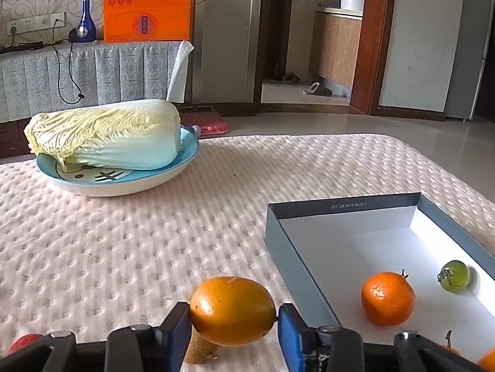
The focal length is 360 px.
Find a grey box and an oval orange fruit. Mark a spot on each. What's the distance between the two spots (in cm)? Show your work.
Grey box: pixel (493, 263), depth ≈ 24.8 cm
Oval orange fruit: pixel (233, 311), depth ≈ 13.7 cm
Gap across the image ≈ 21.9 cm
Depth gap = 24.8 − 13.7 = 11.1 cm
Straight-line distance = √(gap across the image² + depth gap²) = √(21.9² + 11.1²) = 24.6 cm
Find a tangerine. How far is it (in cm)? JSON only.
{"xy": [388, 299], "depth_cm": 22.1}
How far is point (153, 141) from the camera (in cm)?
38.6
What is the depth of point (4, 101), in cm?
137.2
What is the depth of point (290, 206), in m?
0.31
